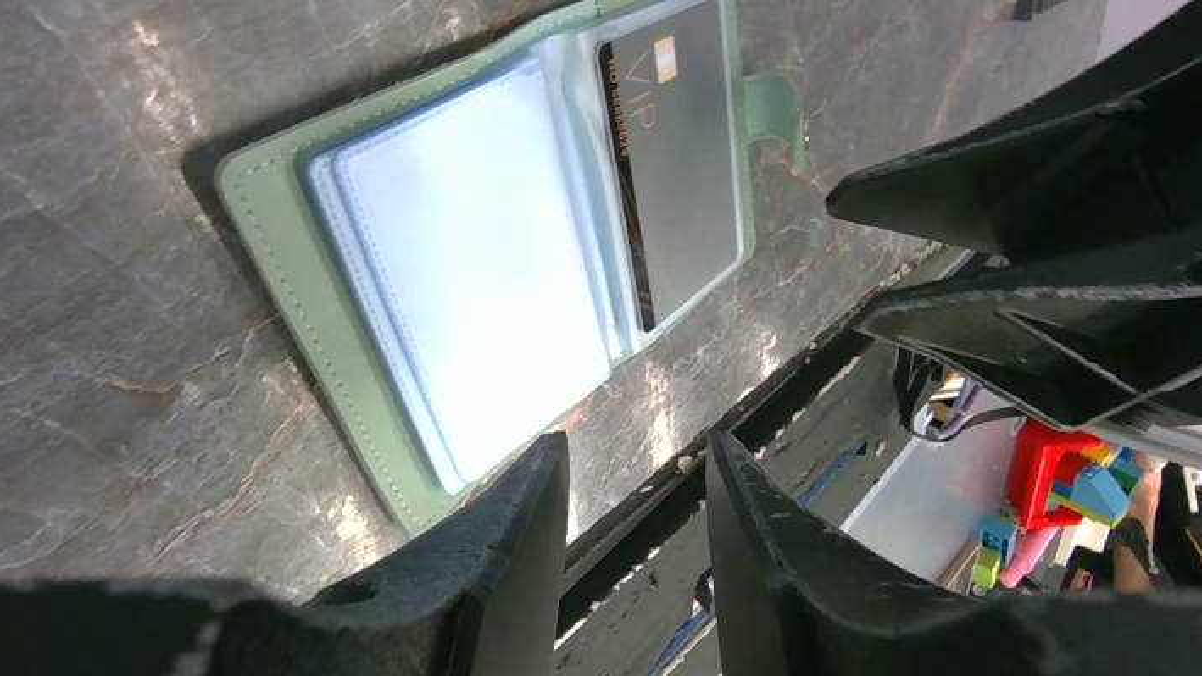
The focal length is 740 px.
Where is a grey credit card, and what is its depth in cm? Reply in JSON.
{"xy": [662, 65], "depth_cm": 19.7}
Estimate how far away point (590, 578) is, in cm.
26.5
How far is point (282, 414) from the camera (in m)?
0.154
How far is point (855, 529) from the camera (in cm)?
46.8
